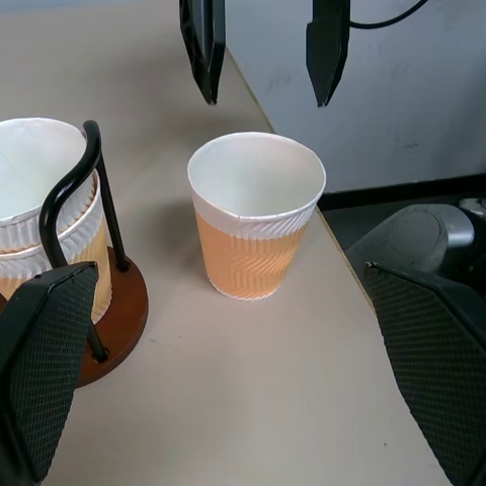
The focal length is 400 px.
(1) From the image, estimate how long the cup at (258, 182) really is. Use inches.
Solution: ~3.8 in
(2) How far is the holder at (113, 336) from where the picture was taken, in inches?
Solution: ~8.9 in
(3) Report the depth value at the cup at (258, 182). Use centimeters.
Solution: ~25.5 cm
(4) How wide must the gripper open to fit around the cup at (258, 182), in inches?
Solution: ~2.5 in
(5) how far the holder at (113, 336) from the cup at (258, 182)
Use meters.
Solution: ~0.130 m
